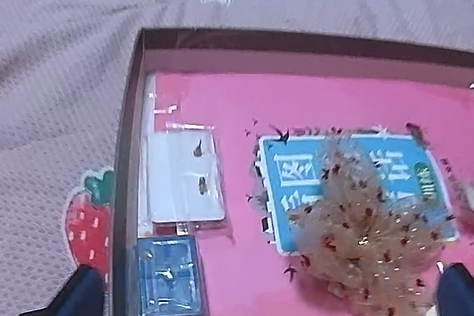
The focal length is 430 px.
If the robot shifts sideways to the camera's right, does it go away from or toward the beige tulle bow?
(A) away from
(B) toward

(B)

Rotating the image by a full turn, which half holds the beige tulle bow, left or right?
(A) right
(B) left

(A)

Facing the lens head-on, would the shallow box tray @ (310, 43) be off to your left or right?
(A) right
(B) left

(B)

